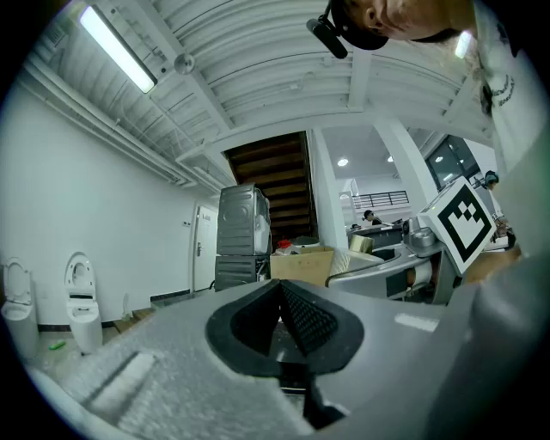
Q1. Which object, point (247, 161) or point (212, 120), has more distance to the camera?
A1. point (247, 161)

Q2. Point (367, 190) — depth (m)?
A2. 4.06

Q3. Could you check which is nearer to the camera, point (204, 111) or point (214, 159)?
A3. point (204, 111)

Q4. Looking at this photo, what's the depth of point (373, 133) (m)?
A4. 2.02

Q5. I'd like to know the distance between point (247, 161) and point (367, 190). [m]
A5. 4.25

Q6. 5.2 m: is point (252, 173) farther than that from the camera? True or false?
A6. False

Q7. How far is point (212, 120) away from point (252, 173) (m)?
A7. 1.01

